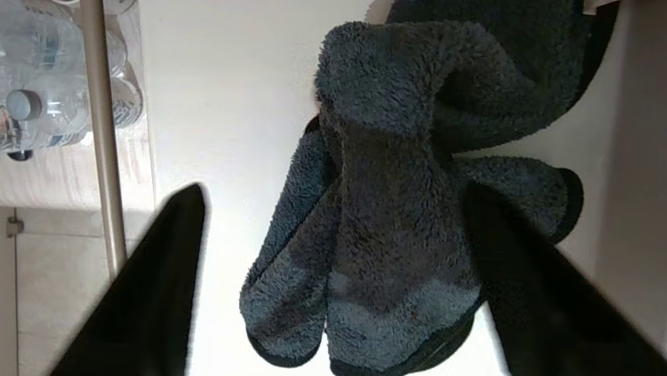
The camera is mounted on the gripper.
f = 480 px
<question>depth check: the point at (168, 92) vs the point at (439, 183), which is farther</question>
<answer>the point at (168, 92)</answer>
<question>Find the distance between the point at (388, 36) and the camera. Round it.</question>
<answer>approx. 0.13 meters</answer>
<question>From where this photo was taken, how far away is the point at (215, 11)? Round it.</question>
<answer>approx. 0.24 meters</answer>
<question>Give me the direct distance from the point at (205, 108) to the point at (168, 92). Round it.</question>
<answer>approx. 0.02 meters</answer>
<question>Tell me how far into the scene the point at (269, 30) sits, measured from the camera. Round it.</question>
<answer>approx. 0.23 meters</answer>
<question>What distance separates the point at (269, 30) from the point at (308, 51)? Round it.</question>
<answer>approx. 0.02 meters</answer>
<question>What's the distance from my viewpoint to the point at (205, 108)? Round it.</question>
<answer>approx. 0.24 meters</answer>
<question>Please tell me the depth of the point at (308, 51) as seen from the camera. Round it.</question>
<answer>approx. 0.23 meters</answer>
